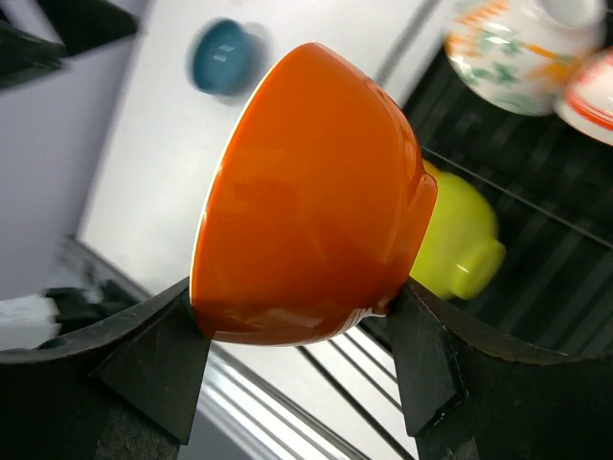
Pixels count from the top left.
[request] how far is it the orange bowl at (306, 192) to the spot at pixel (171, 61)
In cm, please.
[reply] About 72.4 cm
[request] At what distance from the camera does the orange bowl at (306, 192) appear? In cm, please.
[reply] About 10.0 cm
[request] how far away is the spot at pixel (122, 119) from the camera in this shot
In cm, please.
[reply] About 76.9 cm
[request] Depth estimate for the spot at pixel (429, 298), please. In cm, please.
[reply] About 10.7 cm
[request] Measure the spot at pixel (122, 119) to the spot at pixel (129, 92), straight line. In cm, please.
[reply] About 5.7 cm
